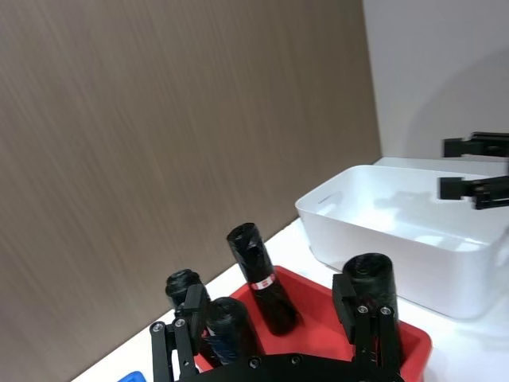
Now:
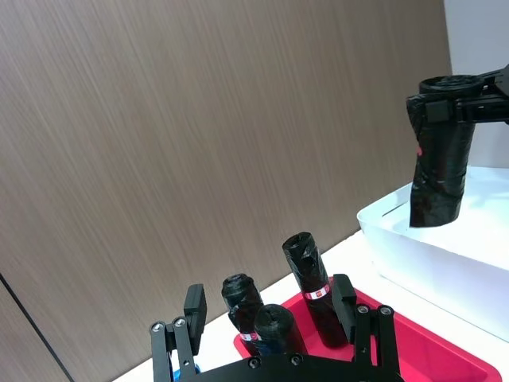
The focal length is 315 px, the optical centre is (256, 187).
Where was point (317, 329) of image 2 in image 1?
[264, 318]
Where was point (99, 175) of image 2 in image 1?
[7, 168]
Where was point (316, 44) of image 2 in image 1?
[252, 33]
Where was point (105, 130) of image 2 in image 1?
[13, 115]
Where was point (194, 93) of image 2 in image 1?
[123, 77]
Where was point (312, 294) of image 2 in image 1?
[259, 284]
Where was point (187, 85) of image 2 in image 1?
[114, 68]
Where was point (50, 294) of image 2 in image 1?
out of view
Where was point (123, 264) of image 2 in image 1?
[43, 271]
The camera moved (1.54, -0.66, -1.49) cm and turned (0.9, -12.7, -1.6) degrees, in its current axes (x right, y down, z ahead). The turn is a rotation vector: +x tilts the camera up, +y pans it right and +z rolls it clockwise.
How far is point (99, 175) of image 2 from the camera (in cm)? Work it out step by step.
Match in image 1: (7, 168)
Lens distortion: small
With the camera's turn undone = (7, 168) rotated by (-0.9, 12.7, 1.6) degrees = (106, 170)
Disparity in x = 106 - 99 = 7 px, too small to triangulate
Depth ~ 47.2 cm
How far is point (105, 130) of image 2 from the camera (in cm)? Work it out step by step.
Match in image 1: (13, 115)
Lens distortion: small
With the camera's turn undone = (13, 115) rotated by (-0.9, 12.7, 1.6) degrees = (112, 124)
Disparity in x = 112 - 105 = 7 px, too small to triangulate
Depth ~ 46.9 cm
